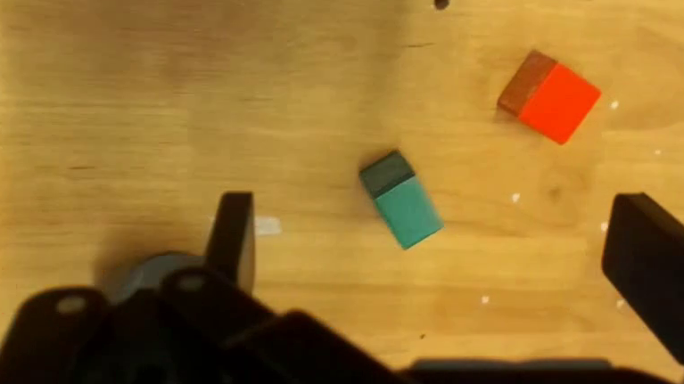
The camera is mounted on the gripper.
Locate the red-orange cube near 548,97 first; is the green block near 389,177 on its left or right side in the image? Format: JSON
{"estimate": "left"}
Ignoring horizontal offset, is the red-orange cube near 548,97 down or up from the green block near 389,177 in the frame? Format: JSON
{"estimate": "up"}
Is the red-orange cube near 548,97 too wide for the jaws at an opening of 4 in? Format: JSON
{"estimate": false}
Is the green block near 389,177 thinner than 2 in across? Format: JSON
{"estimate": true}
